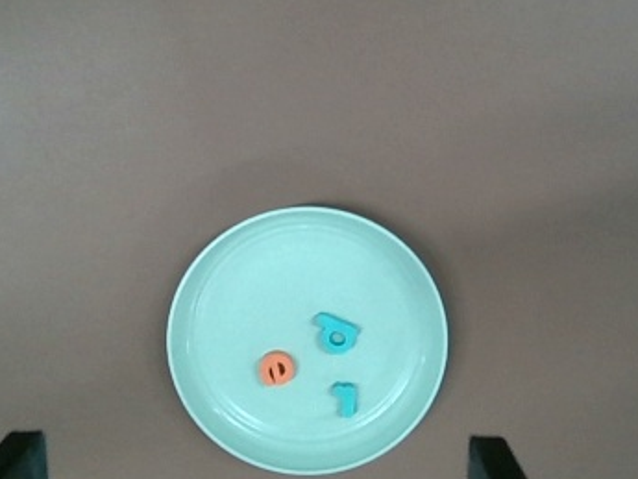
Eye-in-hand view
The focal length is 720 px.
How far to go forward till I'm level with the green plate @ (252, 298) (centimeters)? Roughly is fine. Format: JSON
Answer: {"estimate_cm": 35}
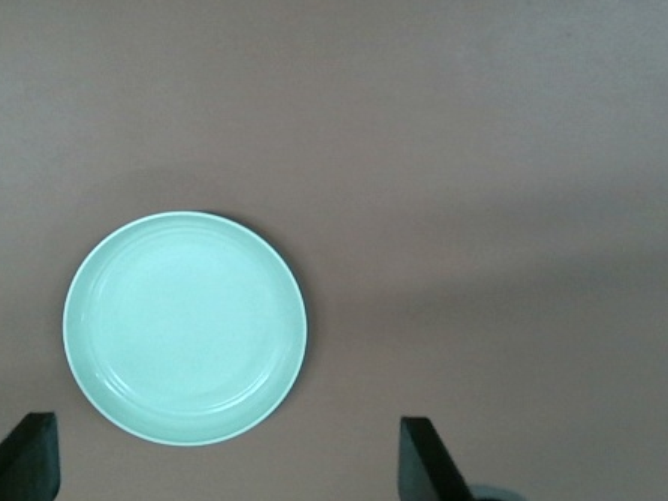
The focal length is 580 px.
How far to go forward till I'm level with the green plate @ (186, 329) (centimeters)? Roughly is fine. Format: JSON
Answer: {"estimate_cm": 33}
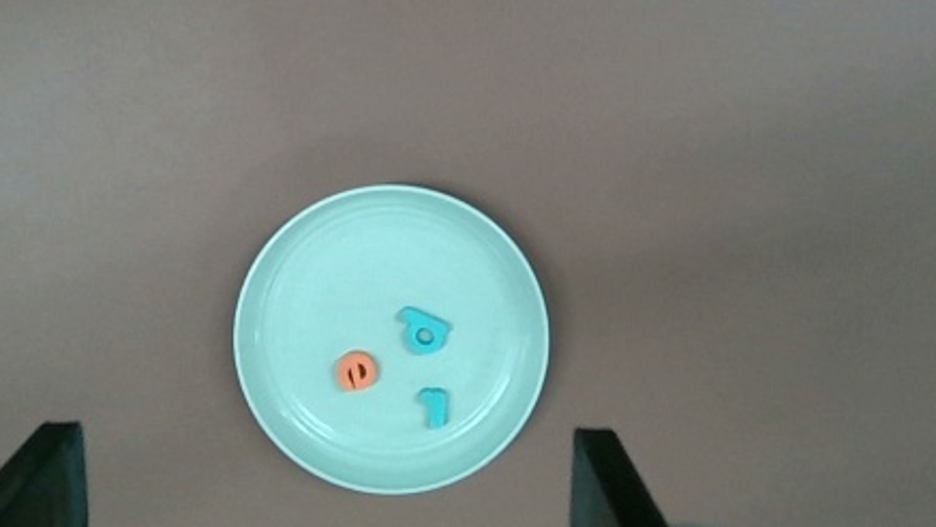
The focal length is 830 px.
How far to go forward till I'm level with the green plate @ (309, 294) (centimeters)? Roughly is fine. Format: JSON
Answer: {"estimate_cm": 37}
